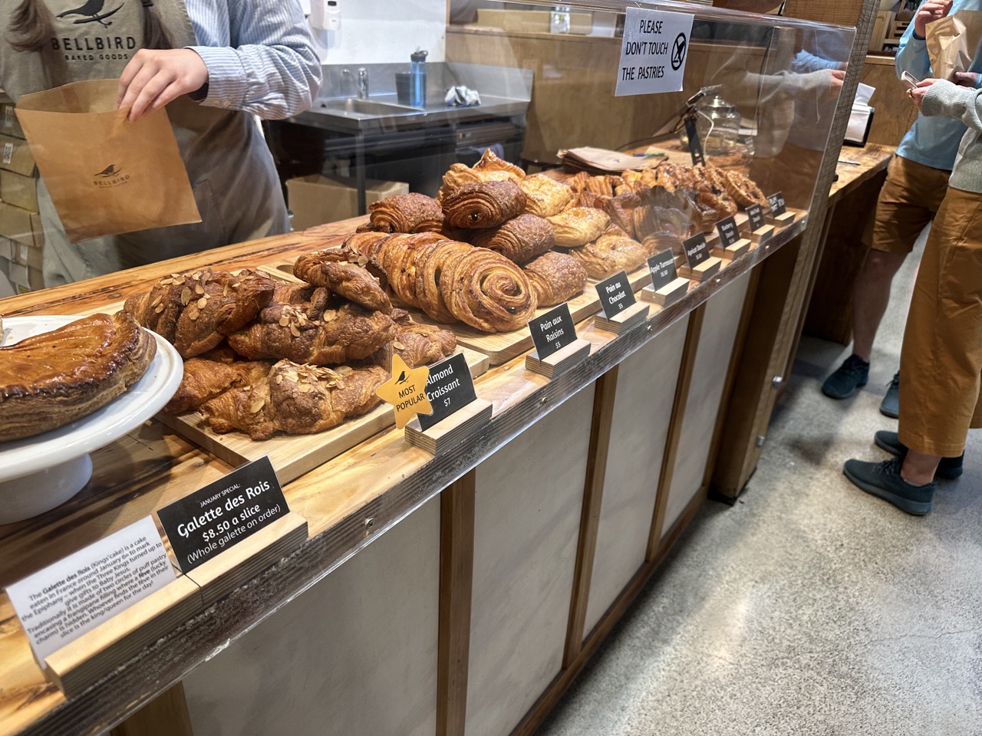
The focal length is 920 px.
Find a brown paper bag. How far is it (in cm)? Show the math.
Position in the image: (106, 162)
Edge pixels: (24, 95), (186, 223)
Apparent size = √((186 − 24)² + (223 − 95)²) = 206 px
Physical size ≈ 23.9 cm
Depth = focal length × physical size / apparent size = 920 × 23.9 / 206 = 106.7 cm
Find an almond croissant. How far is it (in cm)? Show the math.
Position in the image: (297, 399)
Edge pixels: (204, 417), (387, 378)
Apparent size = √((387 − 204)² + (417 − 378)²) = 187 px
Physical size ≈ 17.0 cm
Depth = focal length × physical size / apparent size = 920 × 17.0 / 187 = 83.6 cm
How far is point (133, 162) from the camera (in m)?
1.069
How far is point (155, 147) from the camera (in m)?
1.085
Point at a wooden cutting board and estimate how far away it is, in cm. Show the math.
Position in the image: (294, 448)
Edge pixels: (186, 438), (486, 368)
Apparent size = √((486 − 186)² + (438 − 368)²) = 308 px
Physical size ≈ 27.7 cm
Depth = focal length × physical size / apparent size = 920 × 27.7 / 308 = 82.7 cm
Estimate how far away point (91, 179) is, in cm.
104.8
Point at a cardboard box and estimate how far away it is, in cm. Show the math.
Position in the image: (333, 198)
Edge pixels: (288, 204), (409, 186)
Apparent size = √((409 − 288)² + (204 − 186)²) = 122 px
Physical size ≈ 33.8 cm
Depth = focal length × physical size / apparent size = 920 × 33.8 / 122 = 254.9 cm
